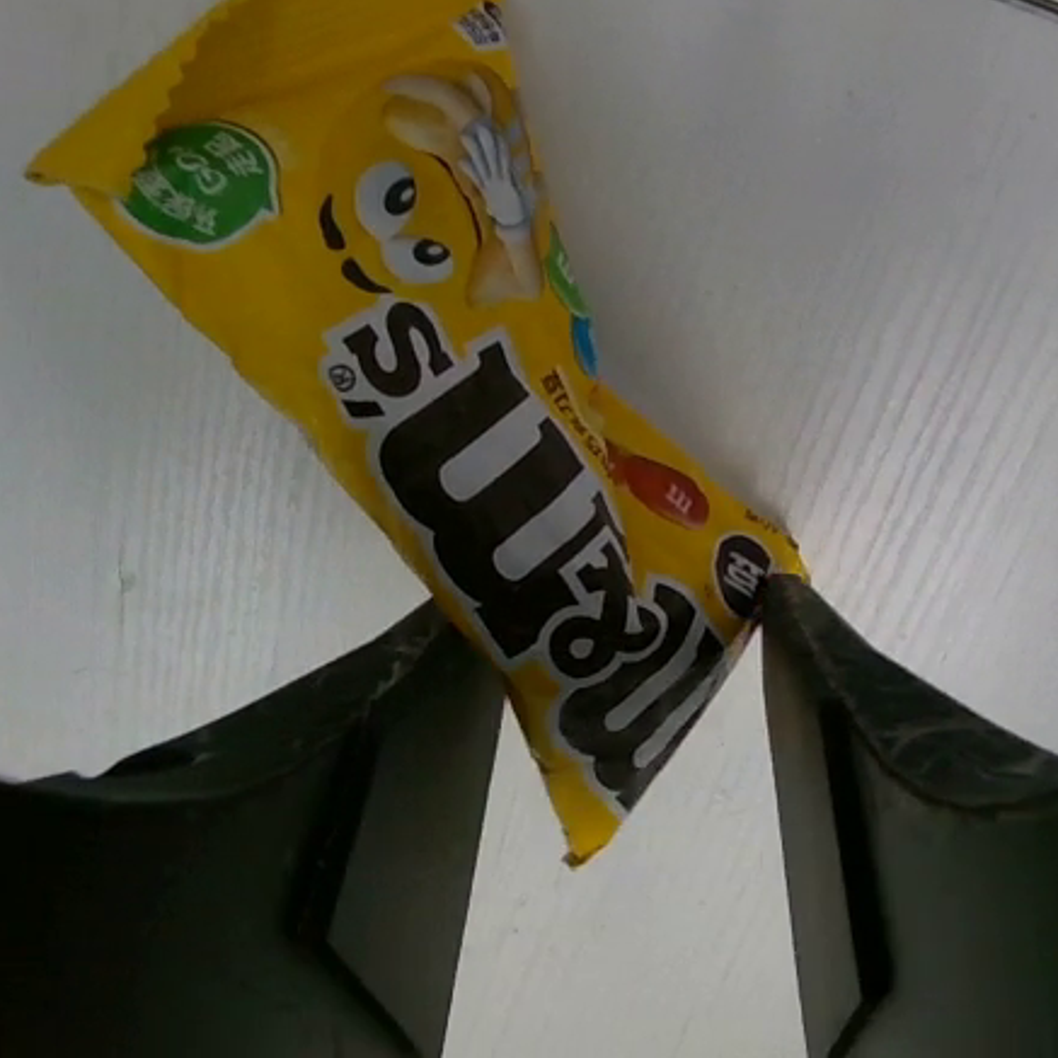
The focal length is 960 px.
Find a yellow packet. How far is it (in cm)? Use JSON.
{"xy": [337, 209], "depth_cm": 10.4}
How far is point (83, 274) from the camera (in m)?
0.136
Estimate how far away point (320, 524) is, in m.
0.156
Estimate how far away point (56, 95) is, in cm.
12.6
